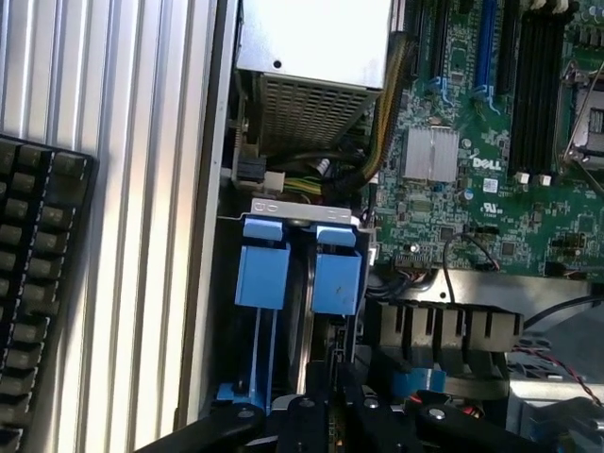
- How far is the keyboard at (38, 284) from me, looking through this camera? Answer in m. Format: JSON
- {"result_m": 0.265}
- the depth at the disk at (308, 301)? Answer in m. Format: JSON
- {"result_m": 0.173}
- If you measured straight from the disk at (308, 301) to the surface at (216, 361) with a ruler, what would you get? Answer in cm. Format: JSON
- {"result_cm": 6.4}
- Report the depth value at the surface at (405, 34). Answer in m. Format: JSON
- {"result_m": 0.226}
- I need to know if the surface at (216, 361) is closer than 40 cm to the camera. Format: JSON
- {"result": true}
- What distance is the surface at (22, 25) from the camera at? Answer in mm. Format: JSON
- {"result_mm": 291}
